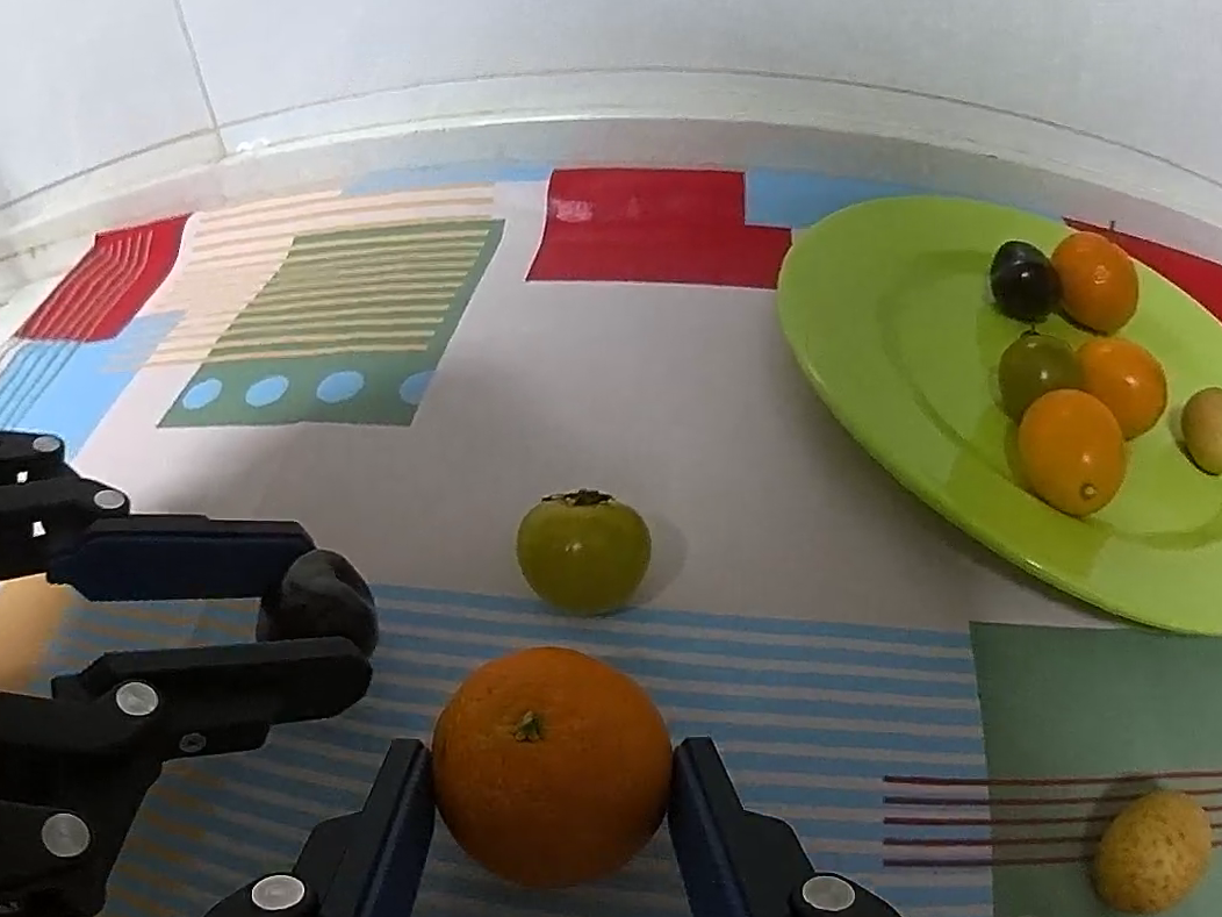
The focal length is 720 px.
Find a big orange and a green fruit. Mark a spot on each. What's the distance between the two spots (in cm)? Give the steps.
Big orange: at (550, 753), depth ≈ 10.1 cm
Green fruit: at (582, 549), depth ≈ 15.1 cm
Gap in the image plane ≈ 3.1 cm
Depth gap = 15.1 - 10.1 = 5.0 cm
Distance = √(gap in the image plane² + depth gap²) = √(3.1² + 5.0²) = 5.9 cm
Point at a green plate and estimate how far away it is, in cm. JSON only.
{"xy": [891, 323], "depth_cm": 21.2}
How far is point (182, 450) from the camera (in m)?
0.22
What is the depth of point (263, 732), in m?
0.12
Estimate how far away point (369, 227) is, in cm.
30.2
